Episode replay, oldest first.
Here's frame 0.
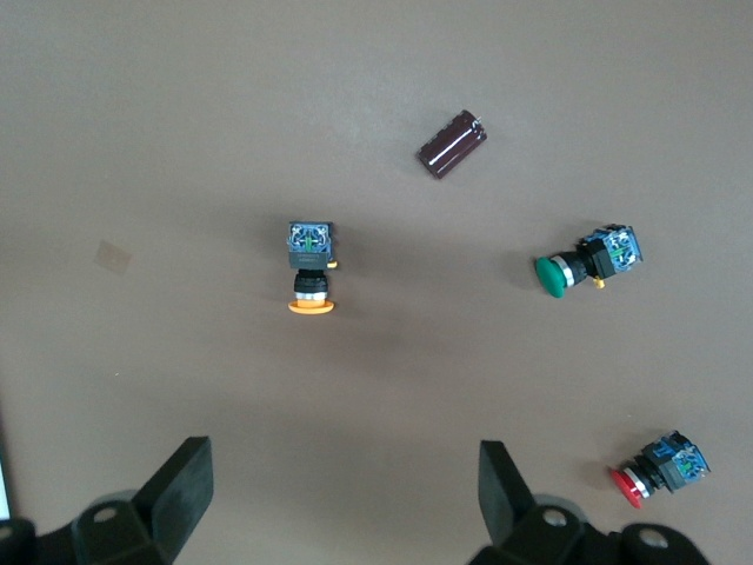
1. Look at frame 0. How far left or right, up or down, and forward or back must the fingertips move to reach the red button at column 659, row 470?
Right: 10.9in, then down: 5.7in, then forward: 9.5in
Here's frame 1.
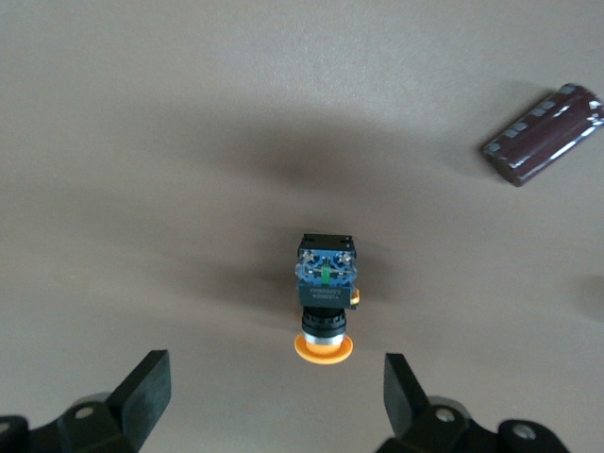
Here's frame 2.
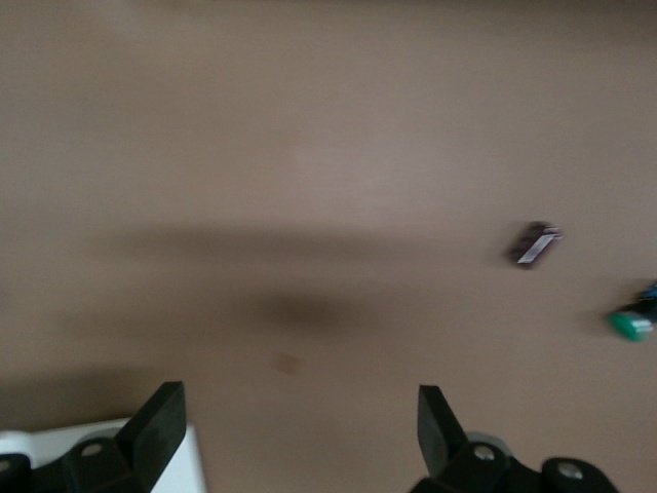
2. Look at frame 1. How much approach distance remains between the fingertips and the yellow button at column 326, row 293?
Around 2.4in
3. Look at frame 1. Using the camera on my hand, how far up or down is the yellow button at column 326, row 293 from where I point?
Up: 0.5in
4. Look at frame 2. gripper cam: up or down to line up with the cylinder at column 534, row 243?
Up
